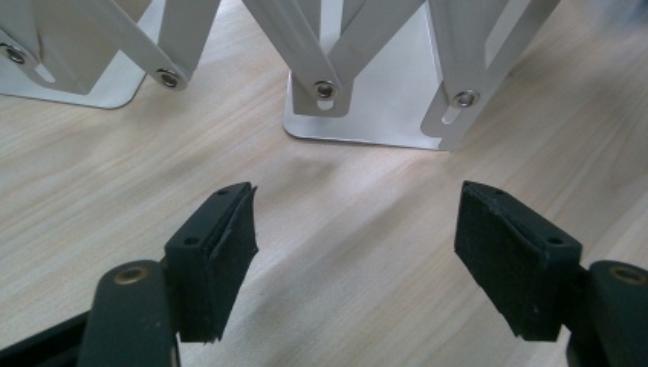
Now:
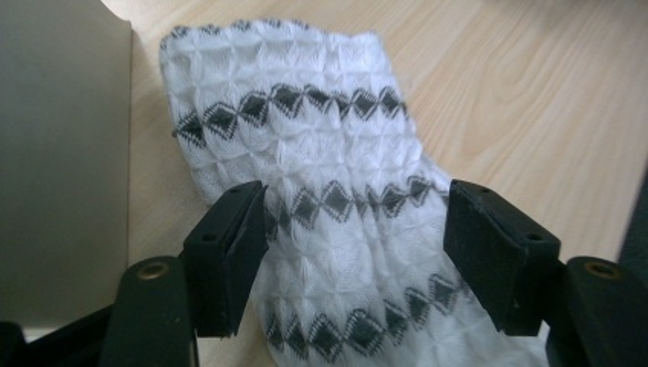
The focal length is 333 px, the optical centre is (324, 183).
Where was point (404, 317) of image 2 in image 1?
out of view
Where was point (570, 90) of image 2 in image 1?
out of view
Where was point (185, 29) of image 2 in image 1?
out of view
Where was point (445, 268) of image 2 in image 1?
out of view
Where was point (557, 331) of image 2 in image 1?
on the gripper
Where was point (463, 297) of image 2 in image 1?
out of view
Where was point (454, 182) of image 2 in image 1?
on the gripper
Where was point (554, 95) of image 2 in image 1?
out of view
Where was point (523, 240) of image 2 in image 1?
on the gripper
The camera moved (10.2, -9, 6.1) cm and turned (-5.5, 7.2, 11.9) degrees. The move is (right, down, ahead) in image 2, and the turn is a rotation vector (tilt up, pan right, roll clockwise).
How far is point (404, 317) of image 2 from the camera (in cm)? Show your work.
Same point in image 1: out of view, so can't triangulate
Depth by eye ≈ 9.4 cm
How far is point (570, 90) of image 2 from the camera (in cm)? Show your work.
Same point in image 1: out of view, so can't triangulate
Depth by eye ≈ 17.3 cm
